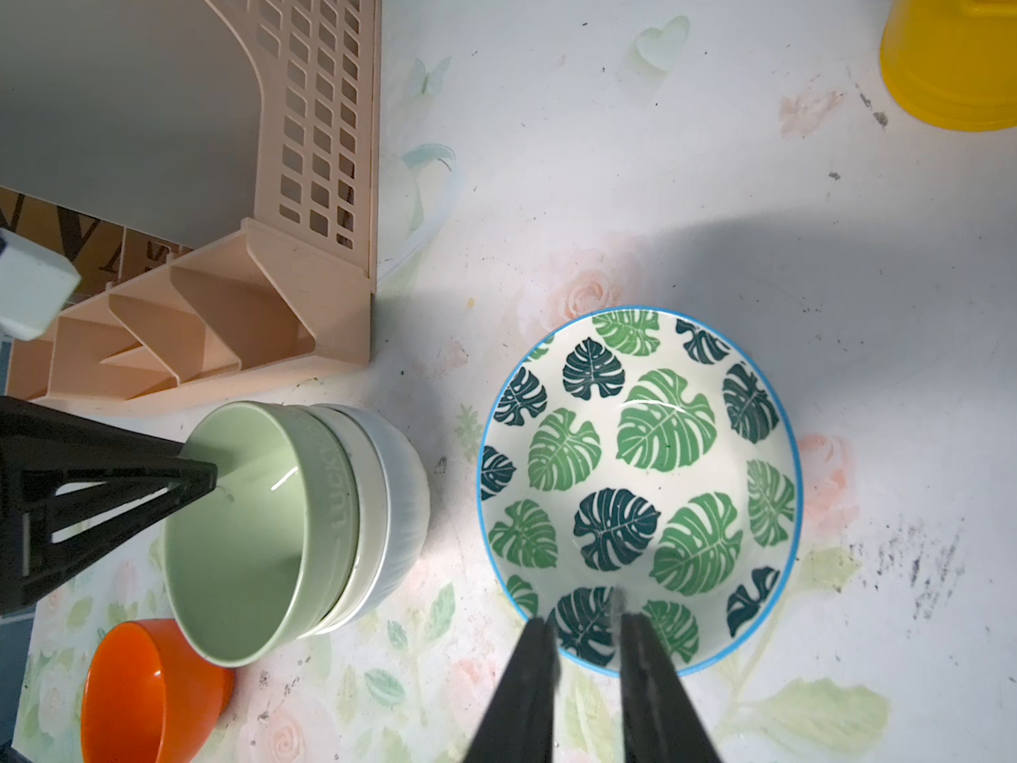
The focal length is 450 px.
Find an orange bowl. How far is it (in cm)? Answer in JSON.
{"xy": [138, 691], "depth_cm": 35.1}
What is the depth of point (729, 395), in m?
0.175
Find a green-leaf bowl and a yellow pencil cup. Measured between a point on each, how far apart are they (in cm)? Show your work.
Green-leaf bowl: pixel (642, 477), depth ≈ 21.1 cm
Yellow pencil cup: pixel (994, 46), depth ≈ 17.3 cm
Difference across the image ≈ 20.9 cm
Depth difference = 21.1 - 17.3 = 3.8 cm
Distance = √(difference across the image² + depth difference²) = √(20.9² + 3.8²) = 21.2 cm
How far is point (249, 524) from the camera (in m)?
0.259
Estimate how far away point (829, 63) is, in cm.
24.3
